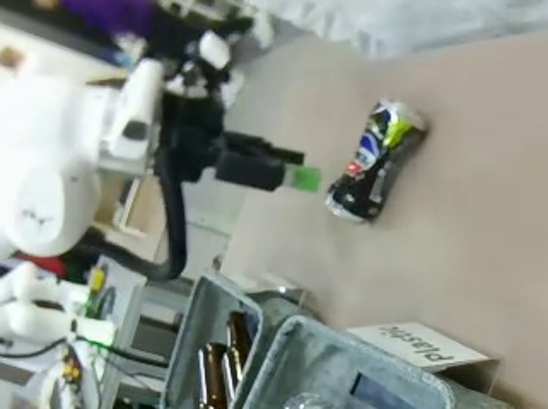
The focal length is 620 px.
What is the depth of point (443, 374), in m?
0.479
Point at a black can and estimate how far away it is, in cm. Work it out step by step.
Pixel: (374, 161)
Endpoints: (346, 217), (407, 108)
Size in the image = sqrt((407 - 346)^2 + (217 - 108)^2) = 125 px
Real size: about 13.5 cm
Depth = focal length * real size / size in the image = 620 * 13.5 / 125 = 67.0 cm
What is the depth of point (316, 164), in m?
0.847
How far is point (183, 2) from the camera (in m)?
4.554
